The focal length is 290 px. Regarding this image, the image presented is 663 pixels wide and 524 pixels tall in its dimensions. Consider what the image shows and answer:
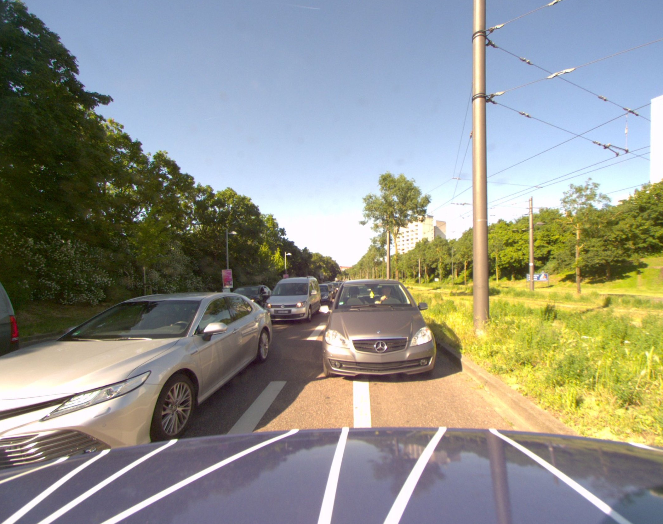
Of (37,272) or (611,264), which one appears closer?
(37,272)

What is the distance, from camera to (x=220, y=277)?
2940 cm

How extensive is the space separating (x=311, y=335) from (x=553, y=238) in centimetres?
5082

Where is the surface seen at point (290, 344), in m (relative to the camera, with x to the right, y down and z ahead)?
(-1.12, 2.29, 7.87)

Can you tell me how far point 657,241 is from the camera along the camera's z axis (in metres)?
33.0

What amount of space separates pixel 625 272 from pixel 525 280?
43.2 feet

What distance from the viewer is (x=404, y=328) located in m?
4.34

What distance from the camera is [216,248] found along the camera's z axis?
3159 centimetres

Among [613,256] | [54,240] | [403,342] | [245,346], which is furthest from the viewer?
[613,256]

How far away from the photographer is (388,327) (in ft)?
14.5

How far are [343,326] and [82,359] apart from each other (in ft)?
10.5

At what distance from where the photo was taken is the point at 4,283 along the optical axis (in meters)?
13.0

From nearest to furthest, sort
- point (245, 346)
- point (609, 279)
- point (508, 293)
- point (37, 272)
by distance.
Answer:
point (245, 346) < point (37, 272) < point (508, 293) < point (609, 279)

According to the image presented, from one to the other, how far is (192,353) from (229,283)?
76.3 ft

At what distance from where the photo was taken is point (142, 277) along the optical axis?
21.3 meters

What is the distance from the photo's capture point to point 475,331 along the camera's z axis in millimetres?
6005

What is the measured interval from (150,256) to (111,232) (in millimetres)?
6650

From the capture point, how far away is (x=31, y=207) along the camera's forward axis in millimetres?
10371

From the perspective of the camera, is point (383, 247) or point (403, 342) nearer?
point (403, 342)

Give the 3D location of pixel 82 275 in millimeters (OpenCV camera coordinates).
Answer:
(-13444, 796, 16280)

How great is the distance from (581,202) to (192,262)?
31863 mm

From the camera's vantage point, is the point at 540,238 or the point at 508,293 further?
the point at 540,238

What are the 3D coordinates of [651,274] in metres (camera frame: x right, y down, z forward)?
(36.76, 1.38, 30.96)
